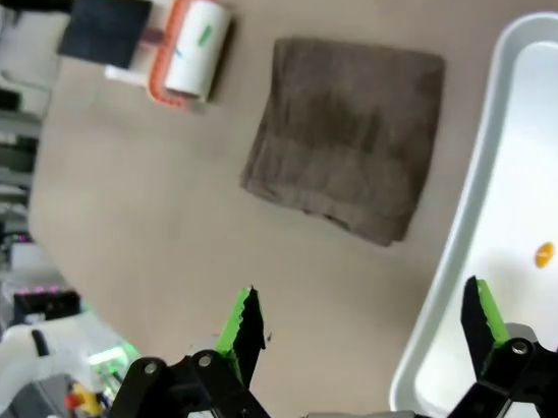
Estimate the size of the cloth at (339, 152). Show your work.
Physical size ≈ 15.4 cm
Opposite edges: (323, 216), (367, 46)
Apparent size = √((367 - 323)² + (216 - 46)²) = 176 px
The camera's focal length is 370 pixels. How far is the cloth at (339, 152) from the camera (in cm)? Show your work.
Distance = focal length · physical size / apparent size = 370 · 15.4 / 176 = 32.4 cm
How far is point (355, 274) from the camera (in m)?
0.303
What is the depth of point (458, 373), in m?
0.249
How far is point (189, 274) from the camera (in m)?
0.398
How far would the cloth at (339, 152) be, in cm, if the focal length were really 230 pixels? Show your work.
Distance = focal length · physical size / apparent size = 230 · 15.4 / 176 = 20.1 cm
